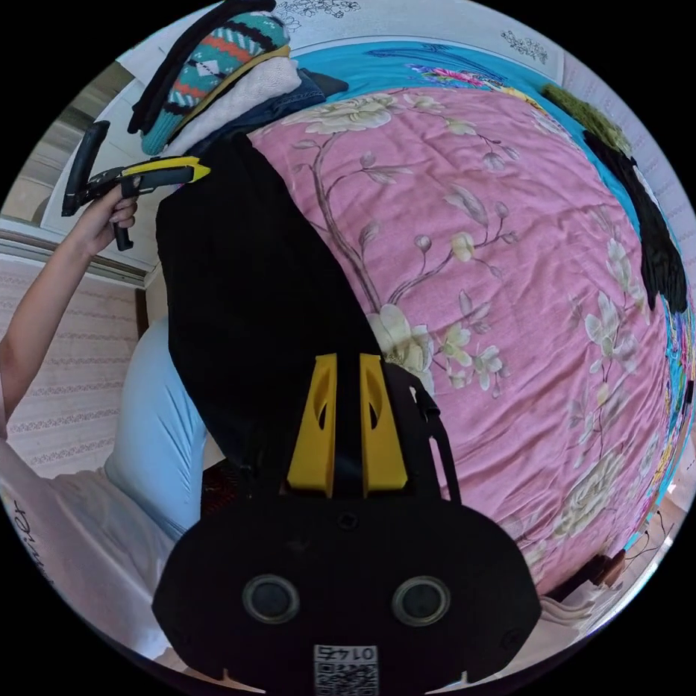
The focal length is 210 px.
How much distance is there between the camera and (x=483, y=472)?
0.185 metres

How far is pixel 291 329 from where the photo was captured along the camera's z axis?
0.198 metres

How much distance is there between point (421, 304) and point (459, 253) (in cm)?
7.3

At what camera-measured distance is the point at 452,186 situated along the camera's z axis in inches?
7.51

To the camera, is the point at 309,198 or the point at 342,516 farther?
the point at 309,198

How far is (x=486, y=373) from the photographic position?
18.6 cm

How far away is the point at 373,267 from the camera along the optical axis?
20.4cm

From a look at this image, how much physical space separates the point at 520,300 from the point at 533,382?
93 mm

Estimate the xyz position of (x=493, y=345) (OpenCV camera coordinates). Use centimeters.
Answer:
(15.1, -0.4, 18.5)

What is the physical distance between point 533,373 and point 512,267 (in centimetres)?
12.1

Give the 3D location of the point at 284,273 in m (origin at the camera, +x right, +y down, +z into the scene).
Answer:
(-0.066, -0.078, 0.204)

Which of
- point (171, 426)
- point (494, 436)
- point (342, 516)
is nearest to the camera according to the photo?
point (342, 516)

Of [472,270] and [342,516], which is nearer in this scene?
[342,516]

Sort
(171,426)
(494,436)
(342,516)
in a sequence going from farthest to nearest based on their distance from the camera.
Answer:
1. (171,426)
2. (494,436)
3. (342,516)

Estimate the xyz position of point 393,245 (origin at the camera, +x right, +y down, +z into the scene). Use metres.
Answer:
(0.047, -0.108, 0.201)

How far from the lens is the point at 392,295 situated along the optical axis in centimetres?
20.1

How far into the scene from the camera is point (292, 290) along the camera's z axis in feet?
0.663

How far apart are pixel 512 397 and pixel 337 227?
0.270m

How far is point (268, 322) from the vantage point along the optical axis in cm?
20.2

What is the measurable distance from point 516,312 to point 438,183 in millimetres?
177

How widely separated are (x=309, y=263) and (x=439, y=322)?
0.145m

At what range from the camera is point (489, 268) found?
0.606 feet

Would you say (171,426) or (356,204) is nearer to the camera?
(356,204)
